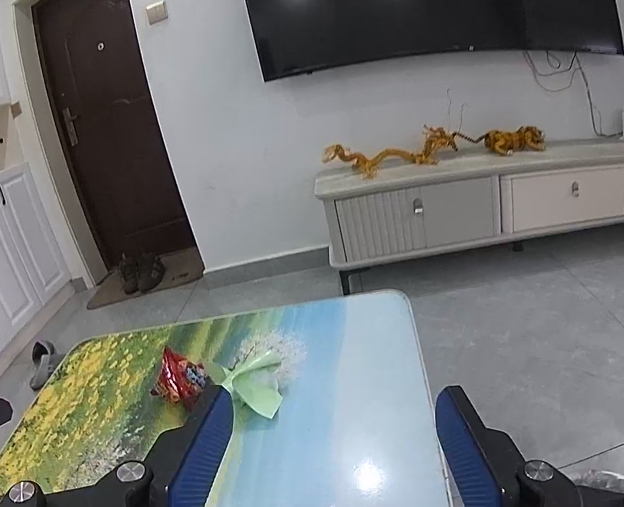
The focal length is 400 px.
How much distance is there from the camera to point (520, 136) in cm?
134.8

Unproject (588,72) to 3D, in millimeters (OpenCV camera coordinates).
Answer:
(1200, -846, 1319)

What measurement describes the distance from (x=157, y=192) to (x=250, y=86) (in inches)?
43.86

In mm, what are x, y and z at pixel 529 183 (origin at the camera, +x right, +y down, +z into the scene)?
(780, -268, 1273)

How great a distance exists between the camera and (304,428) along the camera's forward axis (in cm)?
35.7

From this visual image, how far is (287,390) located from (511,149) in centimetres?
135.7

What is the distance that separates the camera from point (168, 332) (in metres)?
0.586

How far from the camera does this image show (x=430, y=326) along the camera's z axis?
1.200 metres

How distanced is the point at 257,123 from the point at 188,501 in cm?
156.6

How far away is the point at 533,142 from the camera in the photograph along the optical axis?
4.405ft

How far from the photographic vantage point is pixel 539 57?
4.344 feet

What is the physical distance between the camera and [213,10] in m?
1.330

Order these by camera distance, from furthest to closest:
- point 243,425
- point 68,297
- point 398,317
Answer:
point 68,297
point 398,317
point 243,425

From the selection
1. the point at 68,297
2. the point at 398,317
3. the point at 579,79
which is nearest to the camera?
the point at 398,317

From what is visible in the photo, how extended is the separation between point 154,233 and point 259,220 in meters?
1.036

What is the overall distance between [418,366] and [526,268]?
120.7 cm

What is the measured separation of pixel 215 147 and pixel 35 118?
54.40 inches

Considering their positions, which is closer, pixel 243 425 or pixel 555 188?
pixel 243 425

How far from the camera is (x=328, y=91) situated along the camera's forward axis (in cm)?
145.2

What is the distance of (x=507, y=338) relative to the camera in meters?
1.051

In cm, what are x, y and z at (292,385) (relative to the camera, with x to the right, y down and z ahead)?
(-2.2, 14.3, 41.9)

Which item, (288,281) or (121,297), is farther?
(121,297)

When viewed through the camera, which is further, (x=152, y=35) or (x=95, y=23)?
(x=95, y=23)
